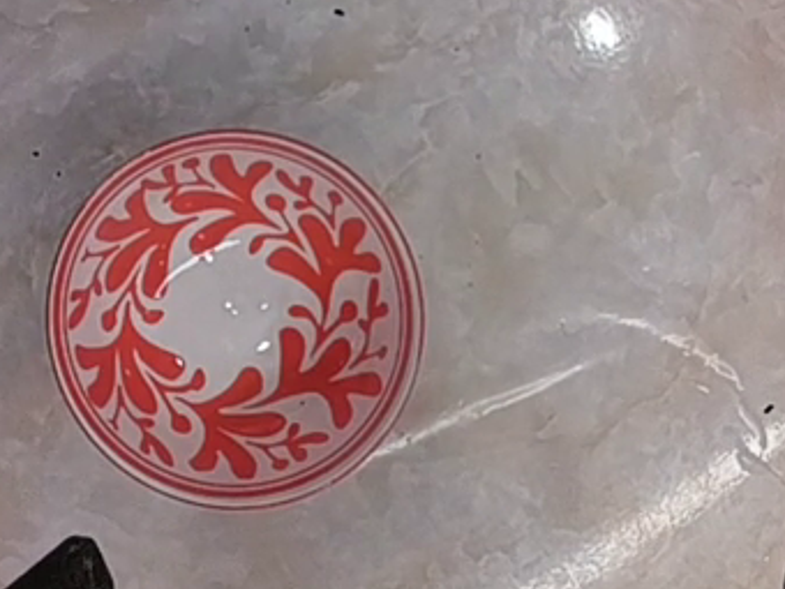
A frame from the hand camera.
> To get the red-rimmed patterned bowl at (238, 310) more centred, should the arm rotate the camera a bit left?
yes
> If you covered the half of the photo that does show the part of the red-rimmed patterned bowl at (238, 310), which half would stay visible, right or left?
right
